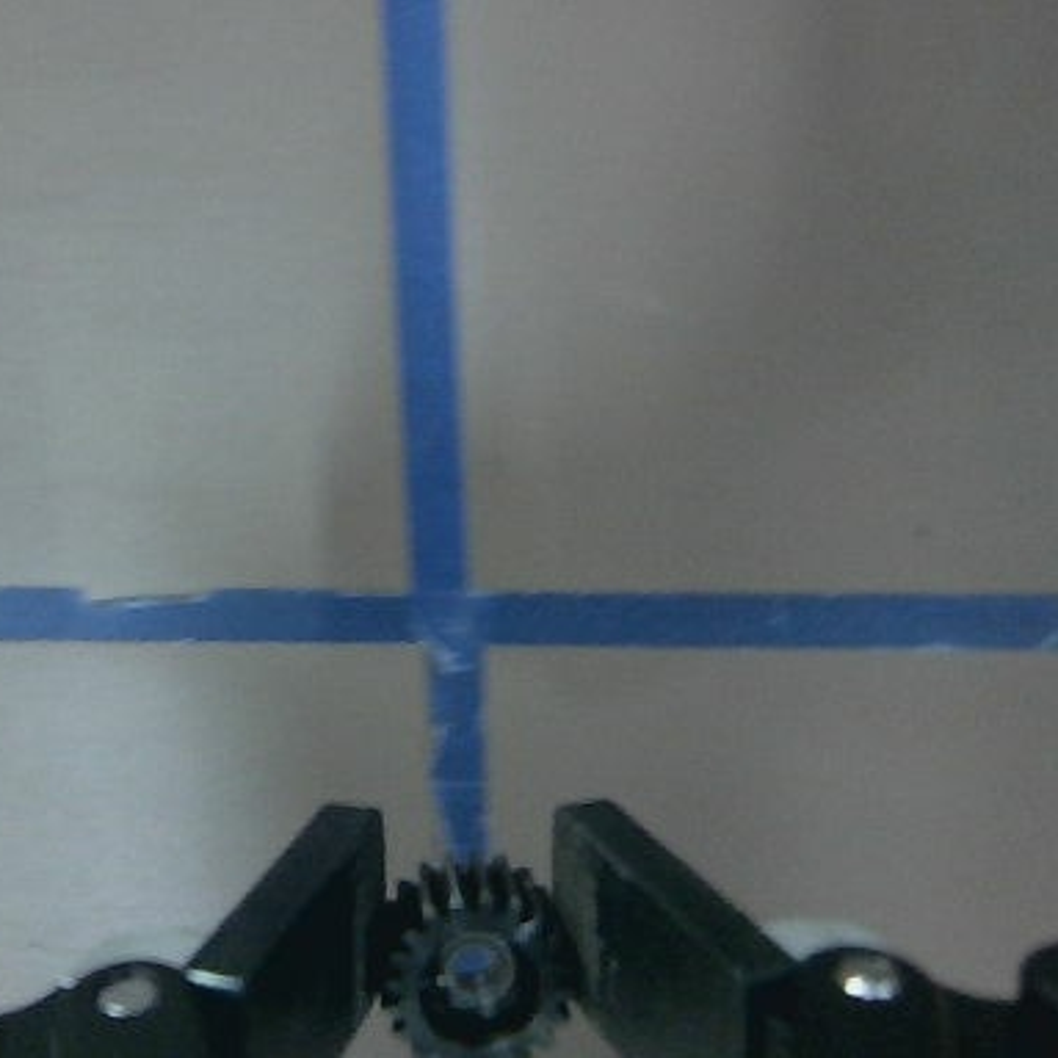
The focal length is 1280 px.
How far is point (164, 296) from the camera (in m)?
0.21
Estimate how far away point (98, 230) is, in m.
0.21
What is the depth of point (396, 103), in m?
0.20
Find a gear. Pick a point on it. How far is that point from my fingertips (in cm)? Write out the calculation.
Where the fingertips would meet: at (463, 859), depth ~ 16.0 cm
Gear: at (462, 976), depth ~ 11.3 cm
Ahead = object depth - fingertip depth = 11.3 - 16.0 = -4.7 cm
Right of the fingertips ~ -0.4 cm
Down from the fingertips ~ -0.7 cm
Straight-line distance = sqrt(ahead**2 + right**2 + down**2) = sqrt((-4.7)**2 + (-0.4)**2 + (-0.7)**2) = 4.8 cm
